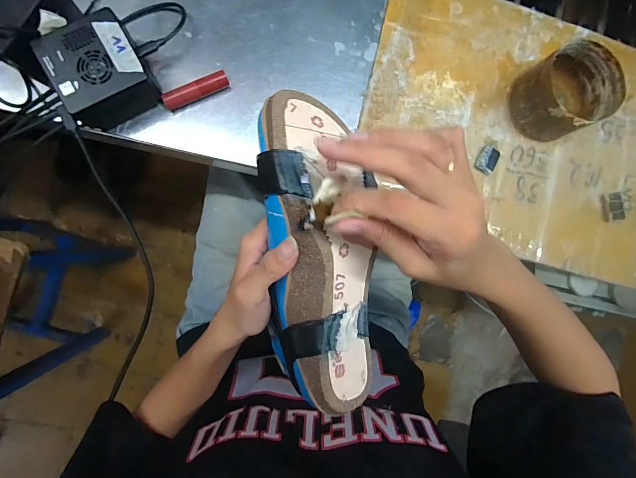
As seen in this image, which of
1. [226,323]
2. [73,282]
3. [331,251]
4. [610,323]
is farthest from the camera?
[610,323]

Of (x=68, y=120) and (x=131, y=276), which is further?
(x=131, y=276)

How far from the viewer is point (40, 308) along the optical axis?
976 millimetres

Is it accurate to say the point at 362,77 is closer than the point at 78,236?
Yes

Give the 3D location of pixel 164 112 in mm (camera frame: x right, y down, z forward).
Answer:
(-159, -130, 357)

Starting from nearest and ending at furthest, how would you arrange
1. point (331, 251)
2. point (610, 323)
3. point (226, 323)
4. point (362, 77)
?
point (331, 251), point (226, 323), point (362, 77), point (610, 323)

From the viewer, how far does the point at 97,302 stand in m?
1.08

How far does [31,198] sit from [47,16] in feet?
3.34

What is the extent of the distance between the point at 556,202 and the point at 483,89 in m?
0.15

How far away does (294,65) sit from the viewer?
372 mm

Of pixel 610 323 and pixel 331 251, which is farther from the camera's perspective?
pixel 610 323

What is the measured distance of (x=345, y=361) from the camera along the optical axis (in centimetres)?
26.4

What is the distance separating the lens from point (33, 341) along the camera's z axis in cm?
111.9

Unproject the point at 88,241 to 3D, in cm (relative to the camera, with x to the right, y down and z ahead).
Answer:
(-70.3, 0.7, 106.1)

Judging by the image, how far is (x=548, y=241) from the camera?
399mm

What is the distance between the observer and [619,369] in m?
1.41

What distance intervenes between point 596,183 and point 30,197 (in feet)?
4.55

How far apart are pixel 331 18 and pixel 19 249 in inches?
22.18

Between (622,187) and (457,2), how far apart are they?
28.6 centimetres

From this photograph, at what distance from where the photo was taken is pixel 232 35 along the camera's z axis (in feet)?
1.20

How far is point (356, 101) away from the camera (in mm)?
375

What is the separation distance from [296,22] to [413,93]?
5.83 inches

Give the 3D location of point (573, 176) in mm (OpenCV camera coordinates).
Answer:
(296, -73, 402)
